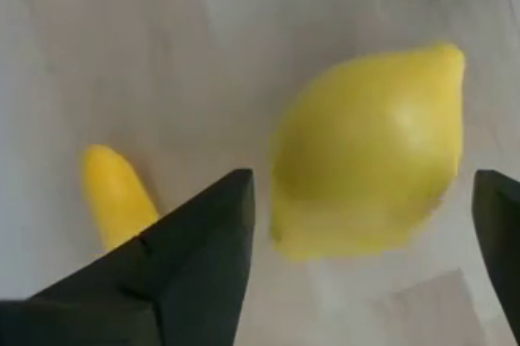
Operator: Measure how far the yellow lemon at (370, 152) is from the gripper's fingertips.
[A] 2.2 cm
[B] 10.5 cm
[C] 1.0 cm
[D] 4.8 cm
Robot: [C]
